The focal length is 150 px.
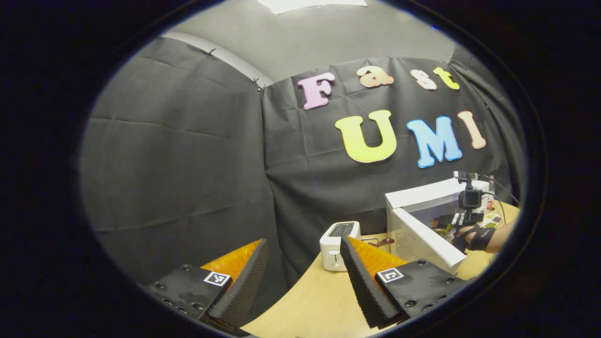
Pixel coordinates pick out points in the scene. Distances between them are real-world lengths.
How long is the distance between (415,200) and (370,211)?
0.346 m

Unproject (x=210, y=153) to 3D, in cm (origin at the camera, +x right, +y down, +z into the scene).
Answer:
(-43.8, -9.9, 63.4)

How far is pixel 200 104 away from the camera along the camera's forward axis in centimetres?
60.2

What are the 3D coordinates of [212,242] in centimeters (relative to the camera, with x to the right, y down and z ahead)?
(-38.4, 35.3, 50.3)

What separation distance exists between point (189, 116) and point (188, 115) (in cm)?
1.1

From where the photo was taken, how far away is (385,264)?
77 millimetres

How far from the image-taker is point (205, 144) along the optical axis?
61.7cm

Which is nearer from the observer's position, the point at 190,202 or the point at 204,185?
the point at 190,202

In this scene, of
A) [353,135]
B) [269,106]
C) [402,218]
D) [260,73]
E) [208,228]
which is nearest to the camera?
[402,218]

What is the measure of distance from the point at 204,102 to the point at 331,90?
2.848ft

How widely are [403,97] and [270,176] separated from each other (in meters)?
1.101

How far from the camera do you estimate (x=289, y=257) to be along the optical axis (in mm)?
929

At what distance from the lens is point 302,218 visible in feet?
2.993

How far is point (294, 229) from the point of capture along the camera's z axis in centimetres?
92.4

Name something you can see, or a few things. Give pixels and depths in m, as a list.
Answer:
- toaster [335, 239]: 0.477 m
- microwave [425, 201]: 0.370 m

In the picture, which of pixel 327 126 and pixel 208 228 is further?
pixel 327 126

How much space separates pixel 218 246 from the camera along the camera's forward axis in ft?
1.694

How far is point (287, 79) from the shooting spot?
1.130 m
